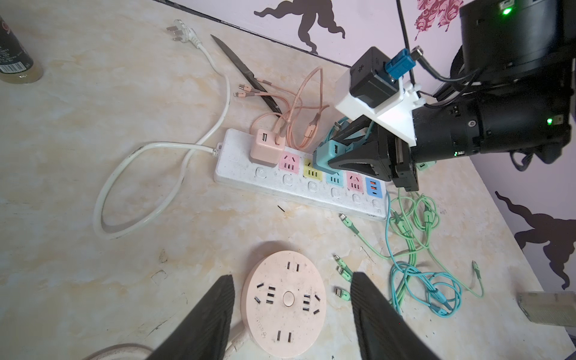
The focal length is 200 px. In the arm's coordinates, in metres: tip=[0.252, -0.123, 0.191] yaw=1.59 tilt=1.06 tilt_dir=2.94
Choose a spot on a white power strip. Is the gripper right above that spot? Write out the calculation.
White power strip: at (351, 194)
Where the gripper would land: (233, 297)
Error right in the image ≈ 0.170 m
Error up in the image ≈ 0.142 m
Image right, in the arm's axes = (cos(yaw), sin(yaw)) = (cos(1.59), sin(1.59)) = (-0.019, 1.000)
Image up, in the arm's axes = (-sin(yaw), cos(yaw)) = (-1.000, -0.019)
Move = error right × image right + error up × image up = 0.170 × (-0.019, 1.000) + 0.142 × (-1.000, -0.019) = (-0.145, 0.167) m
Target = tip + move = (0.252, -0.123) + (-0.145, 0.167) = (0.107, 0.044) m
Distance to move = √((-0.145)² + 0.167²) = 0.221 m
Lined up (within 0.02 m)? 0.221 ≥ 0.02, so no
